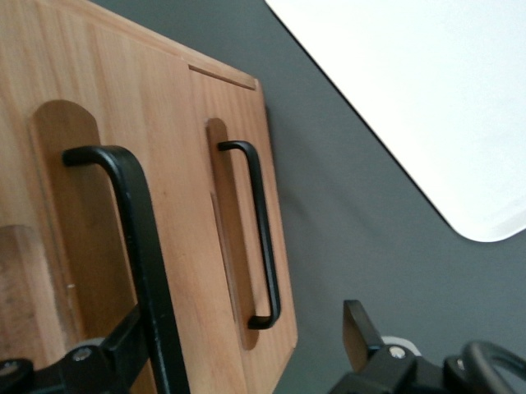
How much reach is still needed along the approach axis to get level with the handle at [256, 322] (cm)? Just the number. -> 12.1
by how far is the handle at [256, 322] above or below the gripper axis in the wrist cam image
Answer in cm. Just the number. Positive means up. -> -7.6
